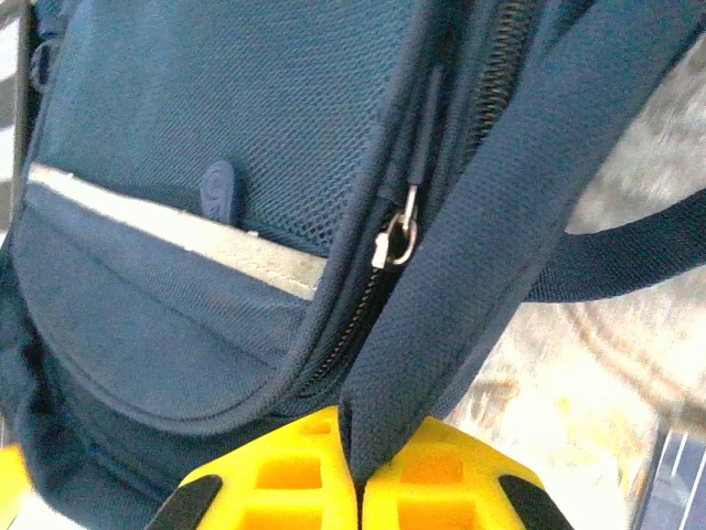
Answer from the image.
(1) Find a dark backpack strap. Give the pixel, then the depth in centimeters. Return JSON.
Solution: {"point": [485, 221], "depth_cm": 6}
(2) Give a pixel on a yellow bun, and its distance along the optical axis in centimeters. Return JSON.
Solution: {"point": null, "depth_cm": null}
